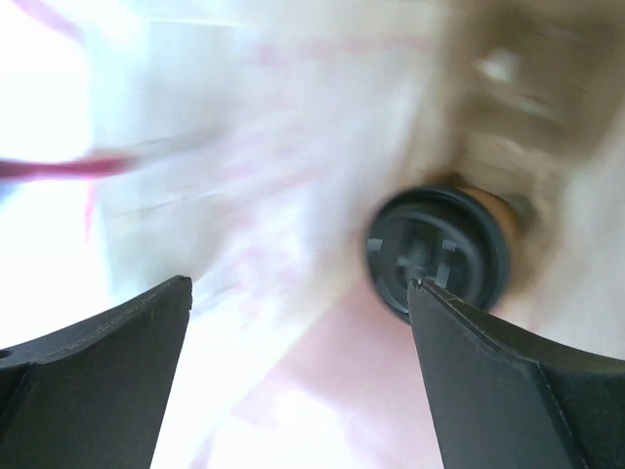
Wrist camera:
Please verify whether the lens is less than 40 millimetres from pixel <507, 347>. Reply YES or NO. NO.
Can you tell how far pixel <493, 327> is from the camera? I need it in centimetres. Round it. 9
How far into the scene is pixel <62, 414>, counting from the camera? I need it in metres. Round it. 0.07
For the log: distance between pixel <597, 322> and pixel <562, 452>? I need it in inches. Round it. 11
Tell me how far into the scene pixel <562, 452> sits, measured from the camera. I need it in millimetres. 62
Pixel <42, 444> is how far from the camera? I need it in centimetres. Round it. 7
